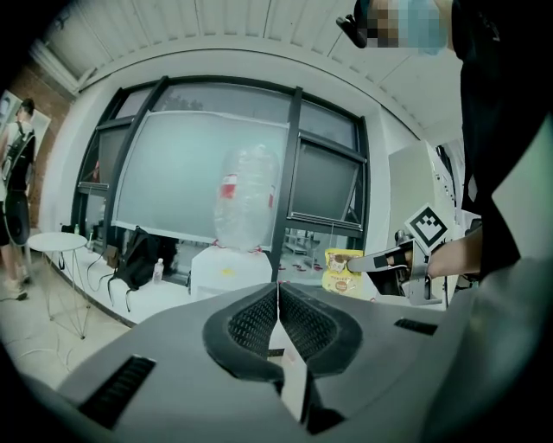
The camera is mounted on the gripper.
the packet near (x=342, y=271) depth (from camera): 9.1 in.
farther from lens, the surface at (x=275, y=160) or the surface at (x=183, y=266): The surface at (x=183, y=266).
less depth (the surface at (x=358, y=127) vs the surface at (x=205, y=182)): The surface at (x=205, y=182).
the surface at (x=171, y=123) observed depth: 37.9 in.
3D dist the packet near (x=342, y=271) to the surface at (x=275, y=160): 20.4 in.
